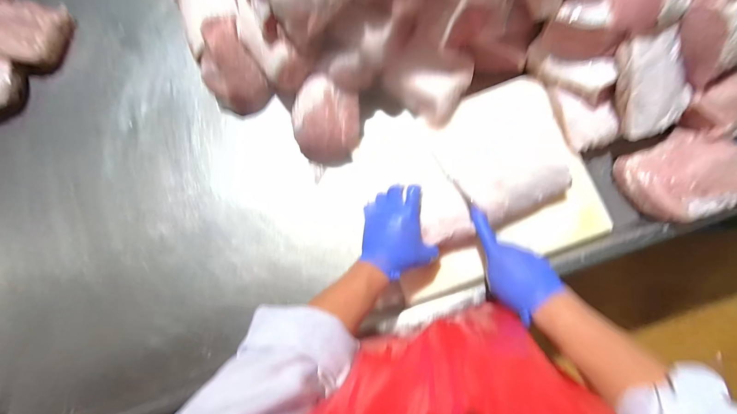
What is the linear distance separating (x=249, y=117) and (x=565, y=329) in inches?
24.83

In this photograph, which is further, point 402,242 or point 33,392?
point 33,392

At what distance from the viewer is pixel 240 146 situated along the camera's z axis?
0.652 meters

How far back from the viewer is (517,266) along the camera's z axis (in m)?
0.448

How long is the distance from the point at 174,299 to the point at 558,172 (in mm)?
713

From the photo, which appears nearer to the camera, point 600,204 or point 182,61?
point 600,204

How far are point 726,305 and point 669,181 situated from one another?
1.211m

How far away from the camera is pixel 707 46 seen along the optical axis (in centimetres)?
46.9

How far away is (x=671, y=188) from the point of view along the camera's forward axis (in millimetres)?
513

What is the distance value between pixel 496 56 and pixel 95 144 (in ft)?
2.634

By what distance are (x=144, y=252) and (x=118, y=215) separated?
3.77 inches

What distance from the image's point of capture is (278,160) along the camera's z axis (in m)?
0.644

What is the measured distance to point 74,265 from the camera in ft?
2.112

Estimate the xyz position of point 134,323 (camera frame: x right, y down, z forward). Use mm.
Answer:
(-441, 220, 616)

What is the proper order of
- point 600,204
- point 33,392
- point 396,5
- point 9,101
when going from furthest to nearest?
point 9,101, point 33,392, point 600,204, point 396,5

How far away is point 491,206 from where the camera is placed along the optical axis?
1.694 feet

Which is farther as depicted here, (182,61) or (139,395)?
(182,61)

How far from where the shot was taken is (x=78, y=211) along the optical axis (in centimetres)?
66.2

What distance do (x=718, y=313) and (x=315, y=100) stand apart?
5.484 ft

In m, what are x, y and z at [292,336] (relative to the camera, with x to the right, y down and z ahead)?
(-0.084, 0.143, 0.360)

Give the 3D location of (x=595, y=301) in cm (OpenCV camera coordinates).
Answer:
(87.8, 36.7, 126.4)

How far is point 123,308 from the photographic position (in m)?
0.626

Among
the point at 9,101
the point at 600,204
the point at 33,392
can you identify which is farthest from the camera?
the point at 9,101
